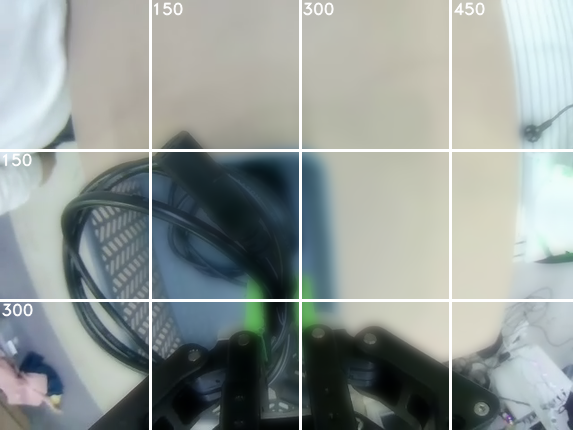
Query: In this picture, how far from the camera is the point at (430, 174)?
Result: 15.1 inches
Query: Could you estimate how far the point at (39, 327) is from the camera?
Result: 61.4 inches
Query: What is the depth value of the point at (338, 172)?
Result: 15.0 inches
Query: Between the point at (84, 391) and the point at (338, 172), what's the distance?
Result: 94.2 inches
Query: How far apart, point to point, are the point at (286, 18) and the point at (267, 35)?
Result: 1.2 inches
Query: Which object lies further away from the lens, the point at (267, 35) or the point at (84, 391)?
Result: the point at (84, 391)
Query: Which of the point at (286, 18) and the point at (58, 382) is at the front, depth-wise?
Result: the point at (286, 18)
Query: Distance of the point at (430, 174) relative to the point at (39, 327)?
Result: 88.7 inches
